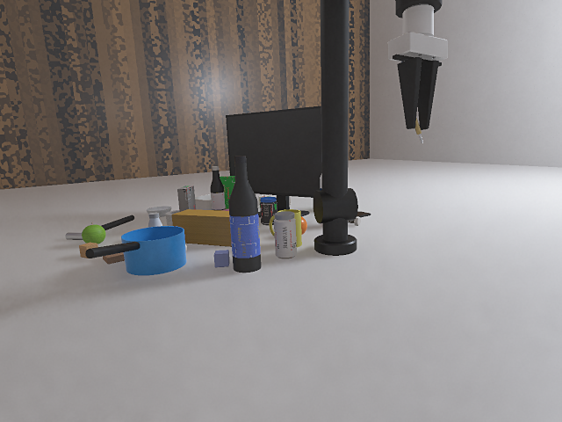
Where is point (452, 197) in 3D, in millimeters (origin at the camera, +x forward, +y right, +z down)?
(1923, 888, -70)

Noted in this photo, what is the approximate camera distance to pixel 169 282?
0.930 meters

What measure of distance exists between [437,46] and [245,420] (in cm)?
65.1

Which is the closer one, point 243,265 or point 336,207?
point 243,265

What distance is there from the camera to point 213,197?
5.402 ft

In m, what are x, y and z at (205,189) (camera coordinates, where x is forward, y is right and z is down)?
(2.679, -0.548, -0.155)

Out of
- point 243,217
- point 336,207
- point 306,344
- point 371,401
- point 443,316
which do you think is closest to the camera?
point 371,401

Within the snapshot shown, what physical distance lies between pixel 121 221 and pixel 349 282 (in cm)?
113.4

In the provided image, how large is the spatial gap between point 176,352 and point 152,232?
0.576m

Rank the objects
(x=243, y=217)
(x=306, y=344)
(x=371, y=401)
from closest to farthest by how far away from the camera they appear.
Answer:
(x=371, y=401) < (x=306, y=344) < (x=243, y=217)

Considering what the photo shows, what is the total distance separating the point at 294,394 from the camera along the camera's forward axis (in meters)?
0.507

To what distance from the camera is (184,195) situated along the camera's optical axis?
1422 mm

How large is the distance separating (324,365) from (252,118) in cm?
129.5

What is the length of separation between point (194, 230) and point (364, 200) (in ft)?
3.364

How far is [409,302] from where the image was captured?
0.762 m

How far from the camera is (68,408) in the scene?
0.499m

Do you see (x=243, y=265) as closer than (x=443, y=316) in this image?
No

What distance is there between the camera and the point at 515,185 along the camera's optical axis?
2201mm

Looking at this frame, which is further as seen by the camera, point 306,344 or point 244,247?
point 244,247

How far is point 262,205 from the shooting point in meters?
1.480

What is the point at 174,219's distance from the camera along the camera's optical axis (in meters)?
1.282

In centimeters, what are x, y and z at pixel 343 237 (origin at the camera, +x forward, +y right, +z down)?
(109.9, 18.6, 7.9)

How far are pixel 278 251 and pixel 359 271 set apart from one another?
24.2 cm
